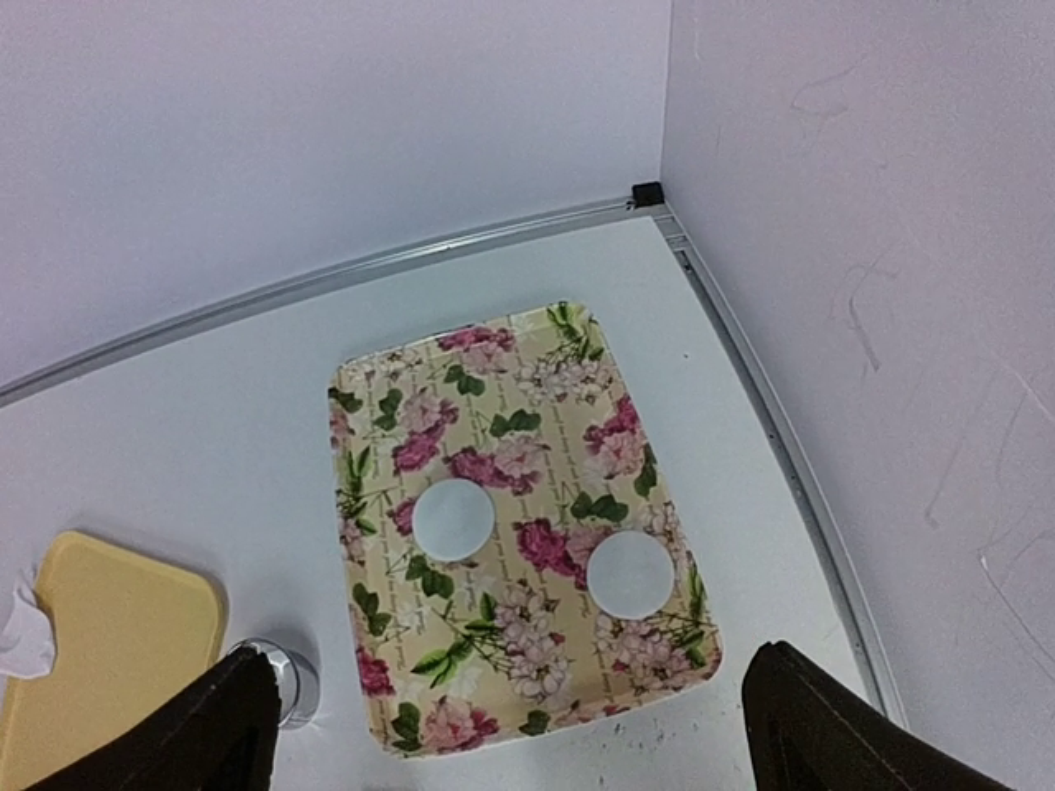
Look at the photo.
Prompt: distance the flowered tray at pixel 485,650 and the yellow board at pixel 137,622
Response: 27.4 cm.

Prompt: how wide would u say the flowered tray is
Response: 21.5 cm.

